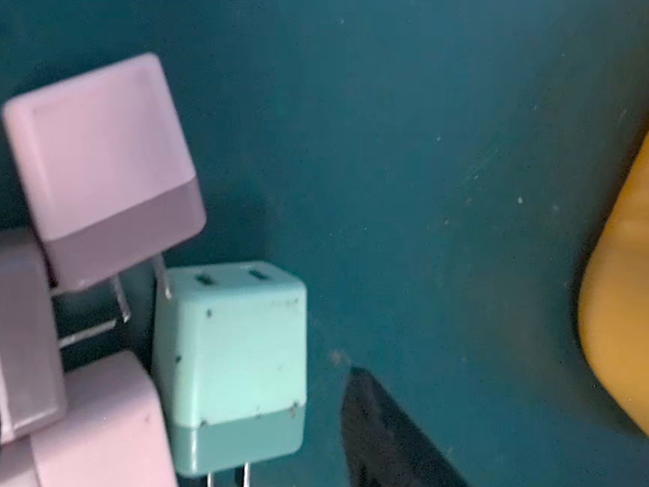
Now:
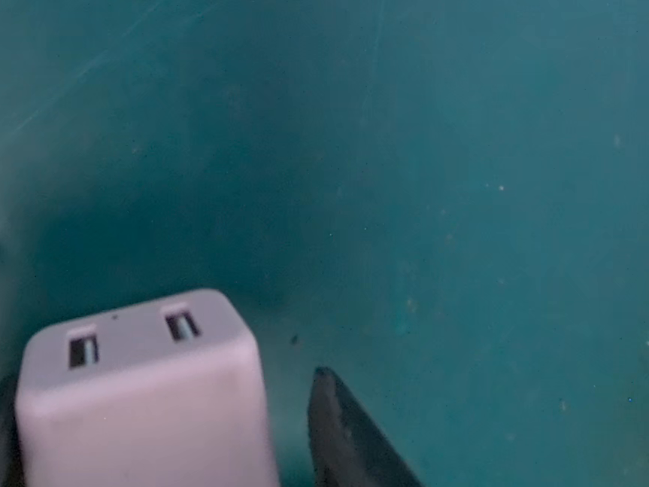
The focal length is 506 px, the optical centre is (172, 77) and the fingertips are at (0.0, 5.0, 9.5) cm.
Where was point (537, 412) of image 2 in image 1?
[371, 180]
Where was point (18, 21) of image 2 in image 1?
out of view
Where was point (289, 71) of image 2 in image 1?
out of view
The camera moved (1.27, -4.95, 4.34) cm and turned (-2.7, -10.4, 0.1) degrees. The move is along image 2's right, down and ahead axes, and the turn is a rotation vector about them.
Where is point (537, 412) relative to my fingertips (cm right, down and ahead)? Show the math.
In image 1: (371, 180)
Lens distortion: small
With the camera's turn undone = (371, 180) rotated by (2.7, 10.4, -0.1) degrees = (484, 163)
Shift in y = 163 - 412 = -249 px
Pixels from centre = 163 - 77 = 86 px
Depth = (focal length * move down - pixels from centre * move ahead) / shift = (506 * (-4.95) - 86 * 4.34) / (-249) = (-2504.7 - 373.24) / (-249) = -2877.94 / (-249) = 11.6 cm
Right of the camera: about 8.5 cm
Down from the camera: about 7.2 cm
From the fingertips = (right, down, depth) - fingertips = (8.5, 7.2, 11.6) - (0.0, 5.0, 9.5) = (8.5, 2.2, 2.1) cm
Would closing now pinch that exact spot? no
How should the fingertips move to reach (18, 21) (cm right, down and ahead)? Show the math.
In image 1: out of view, so can't triangulate
Depth by eye: about 9.3 cm
Right of the camera = (x - centre x) * depth / focal length = (18 - 172) * 9.3 / 506 = -2.8 cm
Down from the camera = (y - centre y) * depth / focal length = (21 - 77) * 9.3 / 506 = -1.0 cm
From the fingertips = (right, down, depth) - fingertips = (-2.8, -1.0, 9.3) - (0.0, 5.0, 9.5) = (-2.8, -6.0, -0.2) cm
Would closing now pinch that exact spot? no
